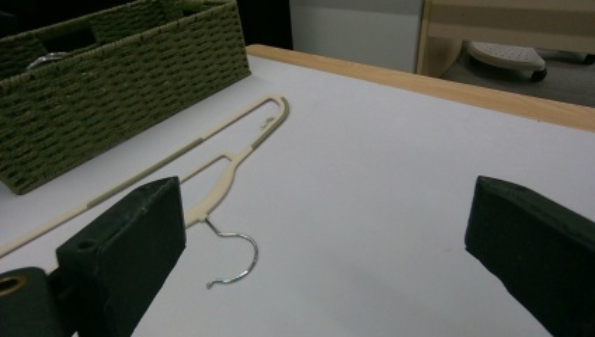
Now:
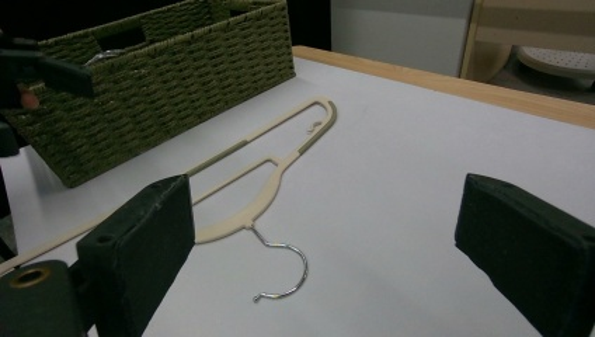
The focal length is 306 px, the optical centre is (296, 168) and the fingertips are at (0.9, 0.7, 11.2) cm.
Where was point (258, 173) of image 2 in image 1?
[213, 169]
